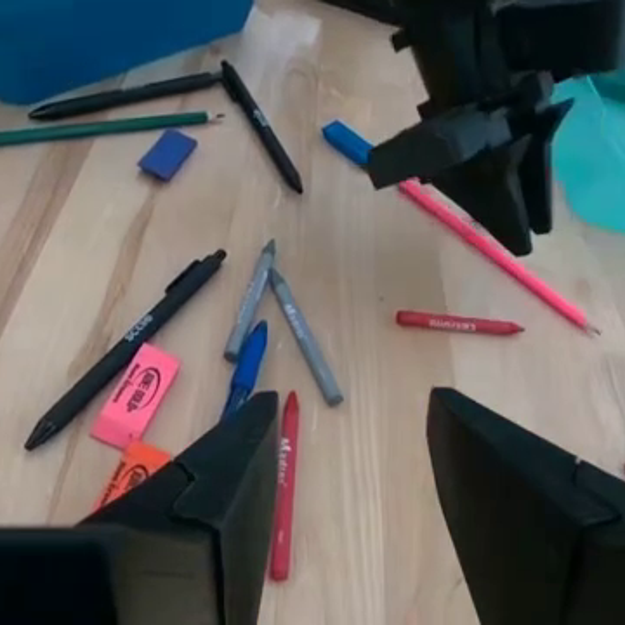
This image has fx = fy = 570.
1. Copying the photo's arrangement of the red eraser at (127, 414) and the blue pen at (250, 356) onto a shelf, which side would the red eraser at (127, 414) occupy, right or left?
left
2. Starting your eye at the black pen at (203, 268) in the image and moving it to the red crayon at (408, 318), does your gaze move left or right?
right
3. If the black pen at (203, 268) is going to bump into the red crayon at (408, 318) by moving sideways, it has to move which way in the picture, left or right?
right
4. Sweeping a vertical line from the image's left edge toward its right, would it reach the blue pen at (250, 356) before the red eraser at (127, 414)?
no
